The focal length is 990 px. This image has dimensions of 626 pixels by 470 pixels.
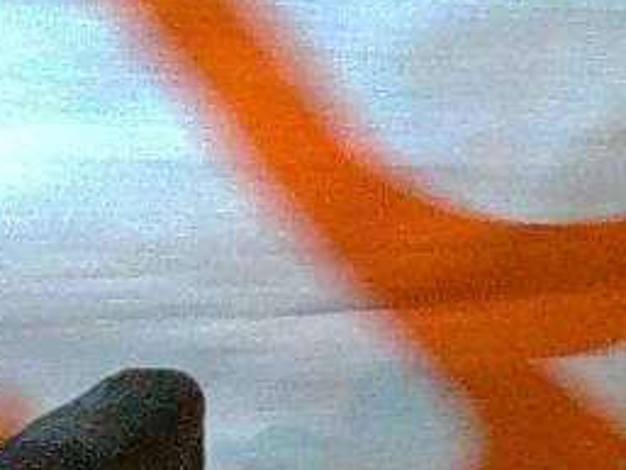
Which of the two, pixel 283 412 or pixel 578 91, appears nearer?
pixel 578 91

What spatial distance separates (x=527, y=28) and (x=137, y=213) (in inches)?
2.66

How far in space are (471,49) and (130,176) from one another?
2.22 inches

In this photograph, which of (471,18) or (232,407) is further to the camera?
(232,407)

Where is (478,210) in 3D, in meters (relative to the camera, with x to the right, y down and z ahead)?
(0.028, -0.004, 0.164)

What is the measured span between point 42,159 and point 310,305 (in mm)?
49

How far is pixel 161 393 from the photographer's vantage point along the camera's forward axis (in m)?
0.097

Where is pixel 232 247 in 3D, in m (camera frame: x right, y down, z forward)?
(-0.013, 0.002, 0.167)

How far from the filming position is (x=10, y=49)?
15.2 centimetres

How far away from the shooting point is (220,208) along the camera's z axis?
0.534ft

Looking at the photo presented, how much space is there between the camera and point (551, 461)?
0.202 metres

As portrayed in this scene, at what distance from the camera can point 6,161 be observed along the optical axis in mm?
160

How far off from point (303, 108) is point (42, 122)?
3.9 centimetres

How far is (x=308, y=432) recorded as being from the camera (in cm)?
18.9

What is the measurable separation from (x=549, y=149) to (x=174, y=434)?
8.9 centimetres

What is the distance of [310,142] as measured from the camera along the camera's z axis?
0.157m

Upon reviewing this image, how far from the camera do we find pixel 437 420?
0.190m

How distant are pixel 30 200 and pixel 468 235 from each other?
0.071 metres

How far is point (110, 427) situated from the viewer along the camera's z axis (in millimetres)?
86

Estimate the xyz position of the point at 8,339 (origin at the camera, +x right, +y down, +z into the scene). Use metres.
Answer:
(-0.051, 0.018, 0.176)

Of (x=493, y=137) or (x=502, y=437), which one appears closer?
(x=493, y=137)
